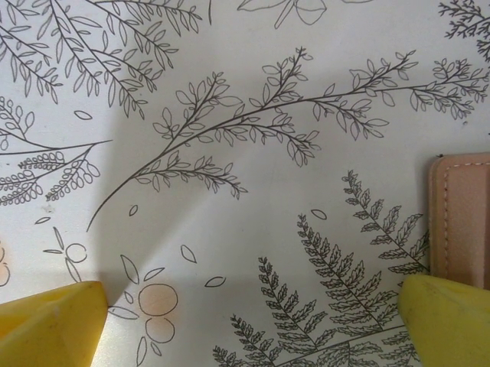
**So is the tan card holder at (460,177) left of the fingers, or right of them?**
Compared with the jaws, the tan card holder at (460,177) is off to the right.

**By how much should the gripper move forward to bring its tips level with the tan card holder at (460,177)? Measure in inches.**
Along the gripper's pointing direction, the tan card holder at (460,177) lies ahead of the fingertips by 0.4 in.

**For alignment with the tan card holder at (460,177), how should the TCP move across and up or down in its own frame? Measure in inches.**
Aligning the claw with the tan card holder at (460,177) in the gripper's frame takes 2.4 in right and 1.4 in up.

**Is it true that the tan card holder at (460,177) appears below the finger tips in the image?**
No.

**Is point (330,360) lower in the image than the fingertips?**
Yes.

